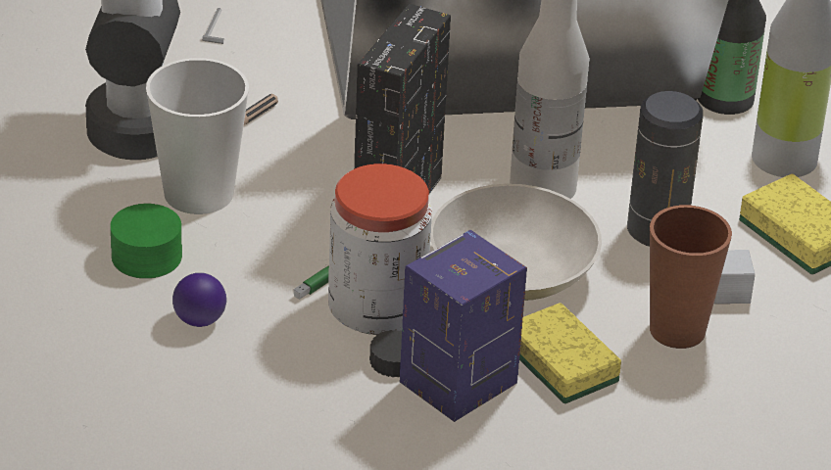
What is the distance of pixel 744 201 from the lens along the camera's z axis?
2.29m

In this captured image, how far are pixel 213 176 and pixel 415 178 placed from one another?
214 mm

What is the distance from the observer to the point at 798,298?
222.9 cm

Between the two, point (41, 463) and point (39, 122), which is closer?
point (41, 463)

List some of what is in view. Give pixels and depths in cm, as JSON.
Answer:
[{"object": "box", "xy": [405, 95], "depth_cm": 218.3}, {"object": "bowl", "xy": [525, 231], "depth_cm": 227.1}]

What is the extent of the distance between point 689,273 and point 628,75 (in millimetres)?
339

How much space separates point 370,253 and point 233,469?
210 millimetres

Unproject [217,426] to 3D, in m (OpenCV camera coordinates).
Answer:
(-0.156, 0.151, 2.074)

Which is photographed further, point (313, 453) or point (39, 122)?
point (39, 122)

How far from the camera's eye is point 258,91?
7.990ft

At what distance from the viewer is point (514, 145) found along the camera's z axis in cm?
229.9

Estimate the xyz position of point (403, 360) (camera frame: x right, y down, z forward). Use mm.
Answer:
(-10, 101, 2105)

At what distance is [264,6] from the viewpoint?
8.361 feet

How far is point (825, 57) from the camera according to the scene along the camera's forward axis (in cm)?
228.9

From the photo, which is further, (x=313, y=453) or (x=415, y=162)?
(x=415, y=162)

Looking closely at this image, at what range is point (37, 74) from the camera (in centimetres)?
244.2

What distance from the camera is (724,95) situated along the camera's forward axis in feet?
7.95

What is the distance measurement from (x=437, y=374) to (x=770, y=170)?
44.9 cm
